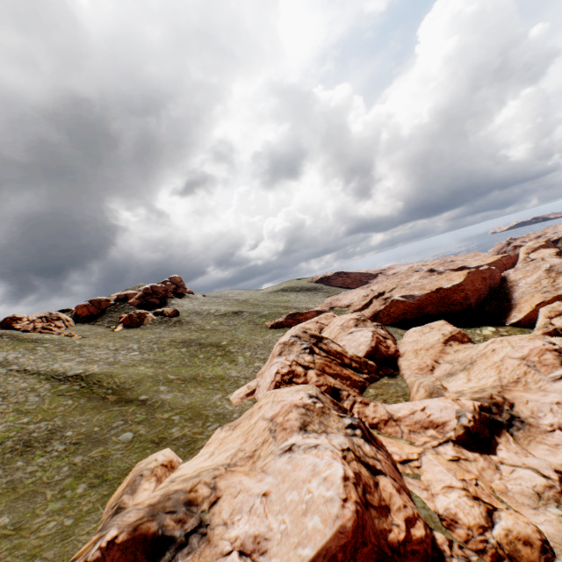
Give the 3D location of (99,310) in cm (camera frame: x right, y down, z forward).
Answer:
(-4517, 733, 7000)

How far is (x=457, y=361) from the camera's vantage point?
37.4 metres

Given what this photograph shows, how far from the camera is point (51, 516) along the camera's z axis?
1861cm

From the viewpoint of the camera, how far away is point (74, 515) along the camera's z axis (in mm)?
18859

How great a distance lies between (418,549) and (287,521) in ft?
22.4

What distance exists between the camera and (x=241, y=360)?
1790 inches

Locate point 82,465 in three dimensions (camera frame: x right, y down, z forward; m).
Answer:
(-16.25, 15.17, 23.06)

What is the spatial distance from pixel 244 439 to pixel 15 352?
41213 mm

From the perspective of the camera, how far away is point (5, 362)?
38.0m

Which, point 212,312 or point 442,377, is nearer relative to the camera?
point 442,377

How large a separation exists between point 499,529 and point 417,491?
4841 mm

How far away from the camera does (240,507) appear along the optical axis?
16344 millimetres

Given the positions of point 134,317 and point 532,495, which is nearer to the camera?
point 532,495

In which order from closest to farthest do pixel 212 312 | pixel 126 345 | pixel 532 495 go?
1. pixel 532 495
2. pixel 126 345
3. pixel 212 312

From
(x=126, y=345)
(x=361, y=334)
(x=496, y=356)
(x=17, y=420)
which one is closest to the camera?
(x=17, y=420)

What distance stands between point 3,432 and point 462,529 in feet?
123

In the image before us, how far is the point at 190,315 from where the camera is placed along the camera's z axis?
6975cm

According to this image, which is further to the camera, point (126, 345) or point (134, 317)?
point (134, 317)

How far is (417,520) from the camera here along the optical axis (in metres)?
15.7

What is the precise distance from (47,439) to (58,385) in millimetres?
10359

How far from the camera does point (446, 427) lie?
998 inches

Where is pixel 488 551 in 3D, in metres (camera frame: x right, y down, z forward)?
(11.73, 15.30, 15.88)

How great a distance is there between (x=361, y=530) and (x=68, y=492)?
21.2 metres
